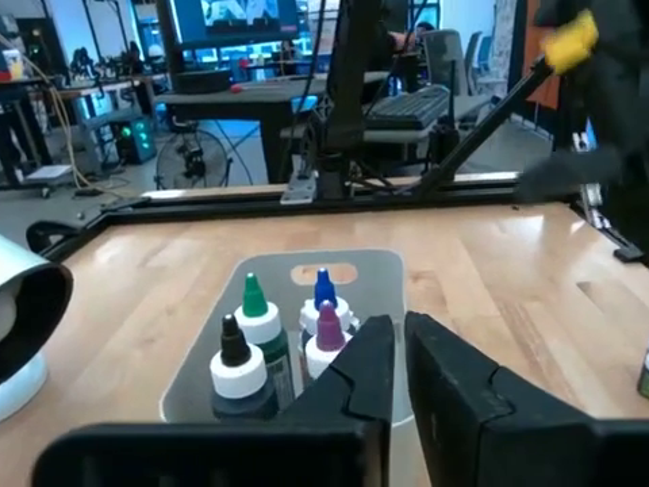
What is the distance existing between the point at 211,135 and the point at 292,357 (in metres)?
3.364

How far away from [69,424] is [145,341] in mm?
101

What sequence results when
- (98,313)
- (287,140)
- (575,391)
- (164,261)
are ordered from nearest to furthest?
(575,391) → (98,313) → (164,261) → (287,140)

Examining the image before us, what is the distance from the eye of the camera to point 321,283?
0.262m

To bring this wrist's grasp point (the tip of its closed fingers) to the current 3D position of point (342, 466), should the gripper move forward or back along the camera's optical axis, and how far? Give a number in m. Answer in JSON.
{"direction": "back", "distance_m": 0.072}

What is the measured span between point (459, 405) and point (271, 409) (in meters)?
0.188

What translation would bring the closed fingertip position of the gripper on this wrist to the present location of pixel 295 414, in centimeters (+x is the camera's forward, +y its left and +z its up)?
(-4.8, 2.1, -0.3)

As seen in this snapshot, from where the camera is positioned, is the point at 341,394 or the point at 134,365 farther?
the point at 134,365

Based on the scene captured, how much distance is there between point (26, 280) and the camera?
0.348 metres

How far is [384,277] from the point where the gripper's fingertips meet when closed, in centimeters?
27.6

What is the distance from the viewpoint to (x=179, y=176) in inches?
134.51

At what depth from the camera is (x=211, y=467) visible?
0.121ft

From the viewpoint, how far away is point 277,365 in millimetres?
263

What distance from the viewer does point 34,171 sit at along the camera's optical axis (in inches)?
157.43

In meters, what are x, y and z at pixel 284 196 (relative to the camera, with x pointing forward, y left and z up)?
(0.730, 0.064, 0.077)

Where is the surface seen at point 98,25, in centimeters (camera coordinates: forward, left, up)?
(404.0, 201.4, 194.8)

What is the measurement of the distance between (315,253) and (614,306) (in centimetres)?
29.5

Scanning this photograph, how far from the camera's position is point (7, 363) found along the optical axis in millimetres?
343

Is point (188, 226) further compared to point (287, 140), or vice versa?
point (287, 140)

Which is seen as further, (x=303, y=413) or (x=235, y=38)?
(x=235, y=38)

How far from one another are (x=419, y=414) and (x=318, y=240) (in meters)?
0.527

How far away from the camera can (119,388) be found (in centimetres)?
37.0

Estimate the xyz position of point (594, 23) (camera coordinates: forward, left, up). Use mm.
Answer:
(252, -162, 132)

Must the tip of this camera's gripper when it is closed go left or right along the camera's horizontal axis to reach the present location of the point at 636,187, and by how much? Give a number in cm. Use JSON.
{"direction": "right", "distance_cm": 16.4}

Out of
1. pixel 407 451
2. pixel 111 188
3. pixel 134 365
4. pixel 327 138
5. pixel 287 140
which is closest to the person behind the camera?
pixel 407 451

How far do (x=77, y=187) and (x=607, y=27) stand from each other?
4187 mm

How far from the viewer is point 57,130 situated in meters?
4.061
